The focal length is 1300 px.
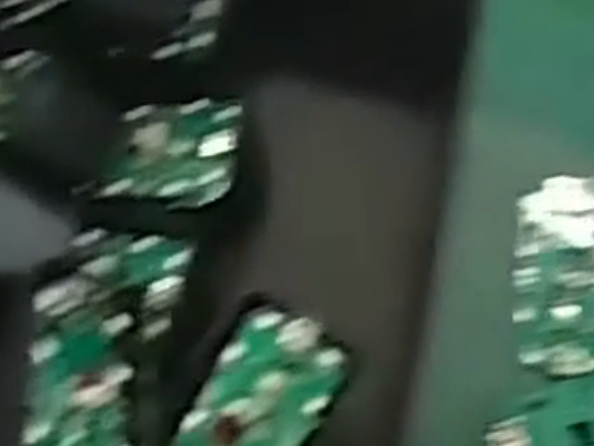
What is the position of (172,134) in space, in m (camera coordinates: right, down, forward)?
(-0.039, -0.028, 0.411)

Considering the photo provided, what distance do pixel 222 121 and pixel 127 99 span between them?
1.56 inches

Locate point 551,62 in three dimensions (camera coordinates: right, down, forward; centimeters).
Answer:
(10.6, -6.7, 53.6)

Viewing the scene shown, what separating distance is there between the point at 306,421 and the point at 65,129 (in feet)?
0.402

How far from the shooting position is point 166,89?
0.428 m

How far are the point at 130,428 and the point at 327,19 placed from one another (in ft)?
0.501

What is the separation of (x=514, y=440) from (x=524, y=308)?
0.042 metres

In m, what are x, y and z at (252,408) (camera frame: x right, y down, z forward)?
(-0.013, 0.053, 0.380)

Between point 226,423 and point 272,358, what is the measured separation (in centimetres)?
2.3

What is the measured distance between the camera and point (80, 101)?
42.2 centimetres

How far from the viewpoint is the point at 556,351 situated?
1.376ft

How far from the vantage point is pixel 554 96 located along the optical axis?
1.766 ft

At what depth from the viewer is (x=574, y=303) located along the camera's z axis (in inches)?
16.86

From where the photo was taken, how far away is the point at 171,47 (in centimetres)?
41.5

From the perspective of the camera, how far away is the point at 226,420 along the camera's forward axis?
37.9 cm

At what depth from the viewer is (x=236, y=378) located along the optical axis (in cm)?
38.3

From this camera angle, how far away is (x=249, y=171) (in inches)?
17.38
